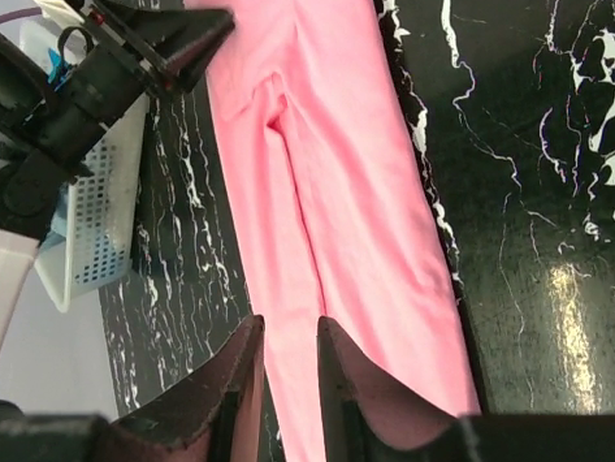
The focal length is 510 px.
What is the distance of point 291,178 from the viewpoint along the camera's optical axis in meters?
0.434

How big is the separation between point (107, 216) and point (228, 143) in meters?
0.265

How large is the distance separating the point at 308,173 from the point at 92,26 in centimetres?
23.0

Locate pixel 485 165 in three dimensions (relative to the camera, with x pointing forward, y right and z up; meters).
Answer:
(0.312, 0.107, 0.039)

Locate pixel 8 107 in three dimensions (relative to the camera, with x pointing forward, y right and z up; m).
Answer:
(0.416, -0.247, 0.102)

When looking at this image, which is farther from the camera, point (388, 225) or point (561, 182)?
point (388, 225)

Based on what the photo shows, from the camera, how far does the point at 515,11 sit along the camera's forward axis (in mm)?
293

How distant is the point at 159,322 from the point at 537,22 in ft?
1.905

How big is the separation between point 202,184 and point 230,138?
3.87 inches

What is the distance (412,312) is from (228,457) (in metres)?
0.309

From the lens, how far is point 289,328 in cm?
45.0

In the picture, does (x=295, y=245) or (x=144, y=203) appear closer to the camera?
(x=295, y=245)

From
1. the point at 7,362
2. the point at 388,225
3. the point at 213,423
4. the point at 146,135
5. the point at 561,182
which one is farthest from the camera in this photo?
the point at 7,362

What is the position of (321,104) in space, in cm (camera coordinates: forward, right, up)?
(40.0, 1.1, 9.7)

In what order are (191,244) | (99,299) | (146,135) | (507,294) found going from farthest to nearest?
(99,299), (146,135), (191,244), (507,294)

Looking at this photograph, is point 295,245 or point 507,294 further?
point 295,245

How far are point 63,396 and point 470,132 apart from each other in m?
0.827

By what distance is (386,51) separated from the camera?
1.193ft

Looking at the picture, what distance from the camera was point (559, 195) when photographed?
0.280 metres

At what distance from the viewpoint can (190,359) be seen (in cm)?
63.2

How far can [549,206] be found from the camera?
28.4cm

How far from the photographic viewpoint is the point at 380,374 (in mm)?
98

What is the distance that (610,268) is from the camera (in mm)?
262
